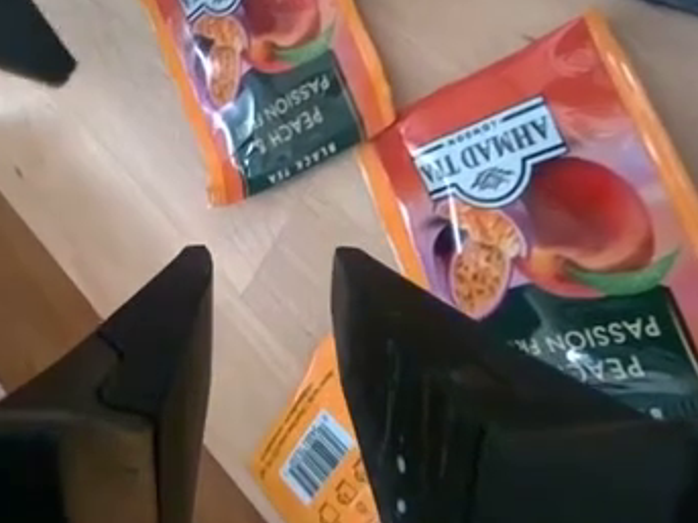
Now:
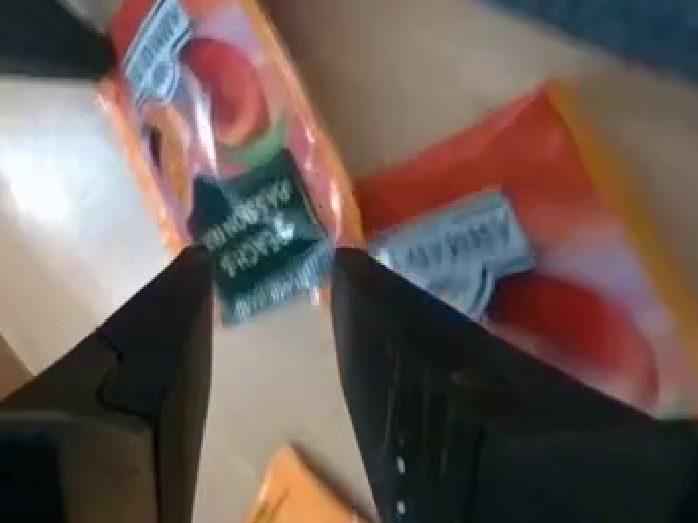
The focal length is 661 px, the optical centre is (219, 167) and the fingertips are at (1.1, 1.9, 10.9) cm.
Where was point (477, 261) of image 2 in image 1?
[516, 151]
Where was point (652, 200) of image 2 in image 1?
[660, 107]
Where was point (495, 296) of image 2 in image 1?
[531, 178]
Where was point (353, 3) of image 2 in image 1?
out of view
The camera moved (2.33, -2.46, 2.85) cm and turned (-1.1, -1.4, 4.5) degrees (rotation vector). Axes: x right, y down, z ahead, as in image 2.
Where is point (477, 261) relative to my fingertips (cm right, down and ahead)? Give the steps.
Same point in image 1: (516, 151)
Lens distortion: small
Corrected for the turn = (516, 151) rotated by (1.1, 1.4, -4.5) degrees = (533, 114)
Disparity in y = 114 − 261 = -147 px
Pixels from centre = 114 − 167 = -53 px
Depth = (focal length × move down − pixels from centre × move ahead) / disparity = (661 × (-2.46) − (-53) × 2.85) / (-147) = (-1626.06 − (-151.05)) / (-147) = -1475.01 / (-147) = 10.0 cm
Right of the camera = (x − centre x) × depth / focal length = (477 − 219) × 10.0 / 661 = 3.9 cm
Down from the camera = (y − centre y) × depth / focal length = (261 − 167) × 10.0 / 661 = 1.4 cm
From the fingertips = (right, down, depth) − fingertips = (3.9, 1.4, 10.0) − (1.1, 1.9, 10.9) = (2.8, -0.5, -0.9) cm
Is that point where the fingertips would close? maybe
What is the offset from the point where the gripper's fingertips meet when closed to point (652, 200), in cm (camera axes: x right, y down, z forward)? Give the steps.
Same point in image 1: (660, 107)
Lens distortion: small
Corrected for the turn = (660, 107) rotated by (1.1, 1.4, -4.5) degrees = (678, 57)
Disparity in y = 57 − 200 = -143 px
Pixels from centre = 57 − 167 = -110 px
Depth = (focal length × move down − pixels from centre × move ahead) / disparity = (661 × (-2.46) − (-110) × 2.85) / (-143) = (-1626.06 − (-313.5)) / (-143) = -1312.56 / (-143) = 9.2 cm
Right of the camera = (x − centre x) × depth / focal length = (652 − 219) × 9.2 / 661 = 6.0 cm
Down from the camera = (y − centre y) × depth / focal length = (200 − 167) × 9.2 / 661 = 0.5 cm
From the fingertips = (right, down, depth) − fingertips = (6.0, 0.5, 9.2) − (1.1, 1.9, 10.9) = (4.9, -1.4, -1.7) cm
Is that point where the fingertips would close? no
